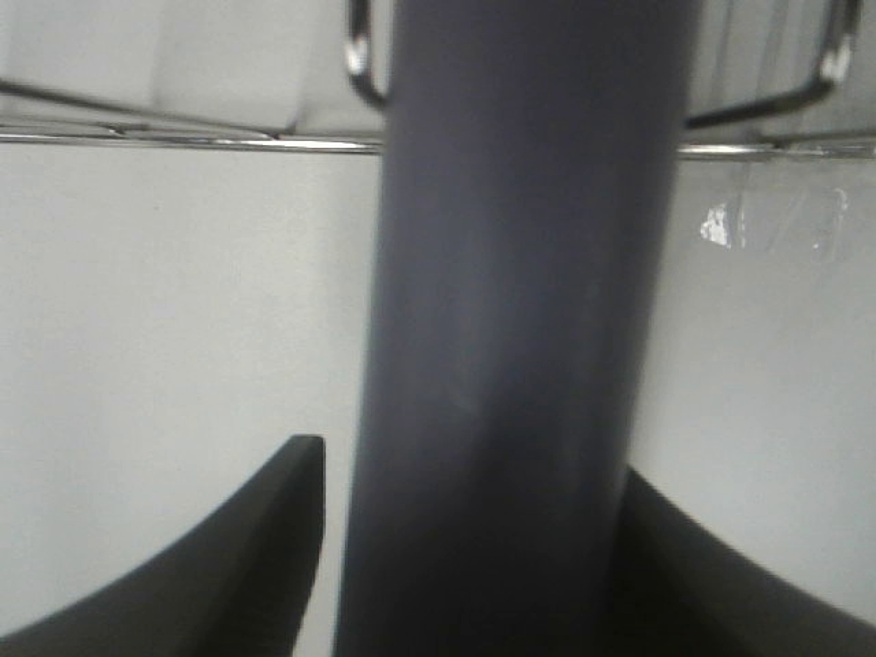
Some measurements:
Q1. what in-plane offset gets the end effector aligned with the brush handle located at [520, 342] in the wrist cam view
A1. Right by 1.0cm, then up by 3.5cm

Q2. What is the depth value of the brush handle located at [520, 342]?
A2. 9.1cm

